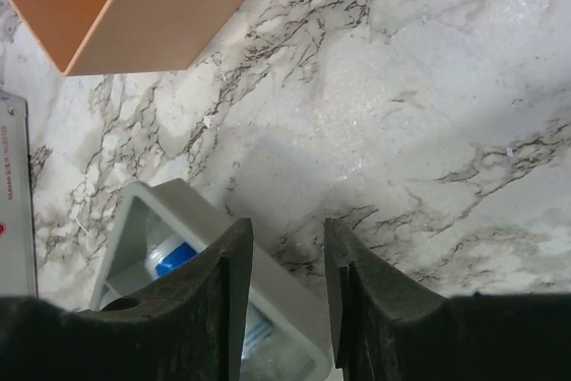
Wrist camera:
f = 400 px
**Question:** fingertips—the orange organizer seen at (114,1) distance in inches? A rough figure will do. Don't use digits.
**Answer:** Five inches.

